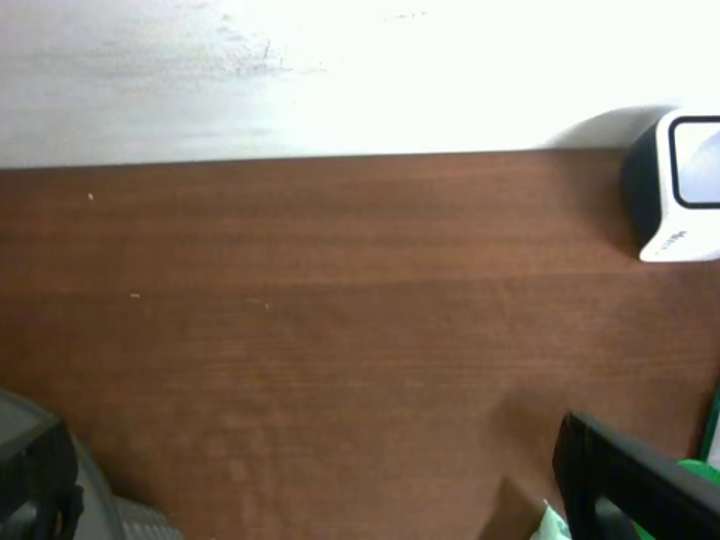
The scanner at (698,183) — depth in metres?
=> approximately 0.462 m
How far from the camera would you say the spot at pixel (267,413) is in metres?
=> approximately 0.421 m
Is the spot at pixel (77,96) more than 0.3 m from where the picture was taken?
=> yes
How do the spot at pixel (62,299) and the spot at pixel (432,164) compare, which is closer to the camera?
=> the spot at pixel (62,299)
